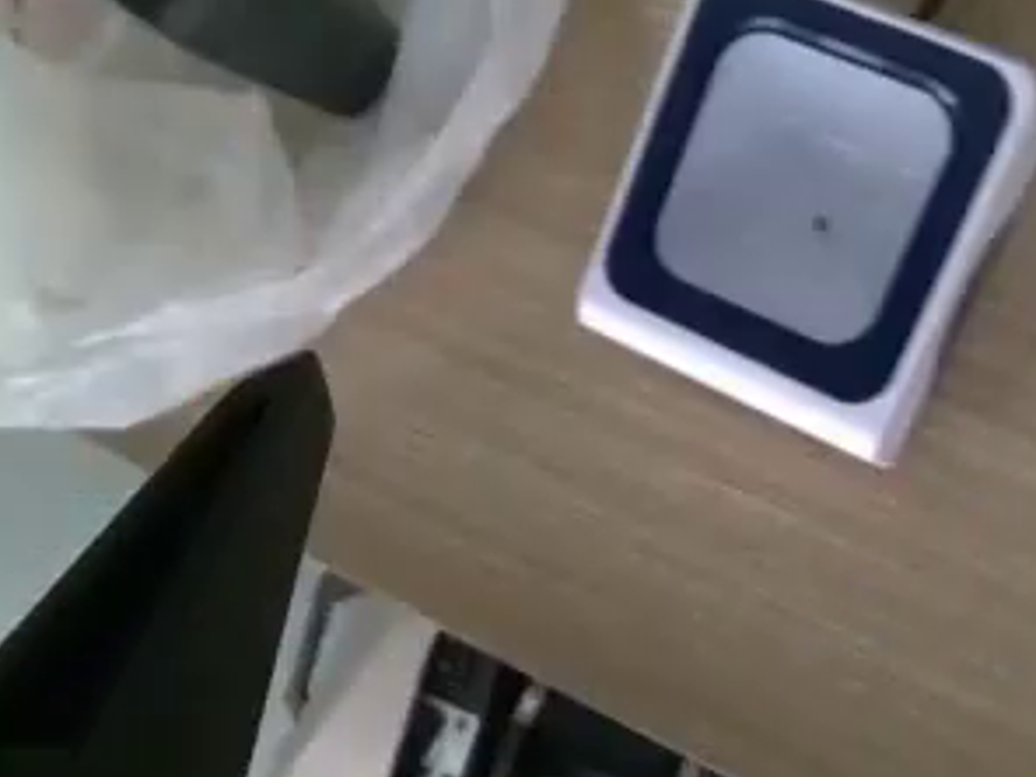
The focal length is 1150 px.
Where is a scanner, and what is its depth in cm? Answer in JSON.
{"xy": [813, 204], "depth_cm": 27.5}
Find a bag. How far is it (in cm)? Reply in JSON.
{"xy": [92, 204], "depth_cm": 38.9}
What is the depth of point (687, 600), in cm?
34.7
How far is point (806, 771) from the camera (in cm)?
33.5
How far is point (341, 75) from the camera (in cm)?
34.2
